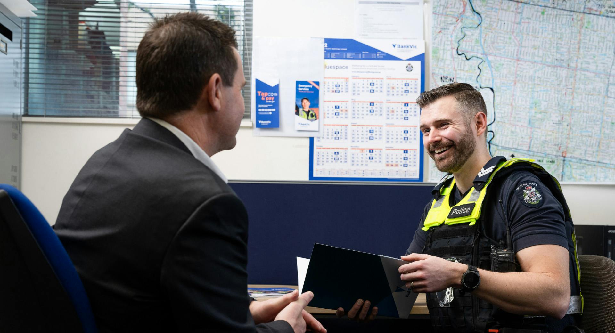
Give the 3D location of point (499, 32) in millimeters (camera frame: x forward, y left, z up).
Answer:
(2525, -1051, 733)

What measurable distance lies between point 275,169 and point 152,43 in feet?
5.31

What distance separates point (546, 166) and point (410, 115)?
802 mm

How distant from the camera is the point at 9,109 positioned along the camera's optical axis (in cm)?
225

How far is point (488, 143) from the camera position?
249 centimetres

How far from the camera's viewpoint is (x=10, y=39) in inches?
83.2

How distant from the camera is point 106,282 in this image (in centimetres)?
71

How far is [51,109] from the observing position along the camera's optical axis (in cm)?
249

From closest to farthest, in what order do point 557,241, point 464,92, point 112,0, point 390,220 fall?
1. point 557,241
2. point 464,92
3. point 390,220
4. point 112,0

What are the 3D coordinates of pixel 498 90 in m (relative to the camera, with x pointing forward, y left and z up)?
(2.51, -1.04, 0.41)

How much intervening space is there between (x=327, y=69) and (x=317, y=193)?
28.9 inches

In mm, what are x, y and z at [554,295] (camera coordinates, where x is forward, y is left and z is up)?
(1212, -649, -338)

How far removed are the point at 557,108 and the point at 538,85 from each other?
0.16m

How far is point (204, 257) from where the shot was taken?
679 mm

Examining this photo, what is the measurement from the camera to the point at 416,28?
2.52 metres

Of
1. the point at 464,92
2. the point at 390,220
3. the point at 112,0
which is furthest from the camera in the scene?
the point at 112,0

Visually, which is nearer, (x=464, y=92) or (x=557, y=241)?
(x=557, y=241)

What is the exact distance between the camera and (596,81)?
2543 millimetres

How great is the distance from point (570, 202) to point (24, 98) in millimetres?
3009

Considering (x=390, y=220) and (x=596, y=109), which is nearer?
(x=390, y=220)

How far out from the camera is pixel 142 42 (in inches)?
34.1

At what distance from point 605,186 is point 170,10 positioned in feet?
8.52

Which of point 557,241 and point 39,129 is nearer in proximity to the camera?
point 557,241
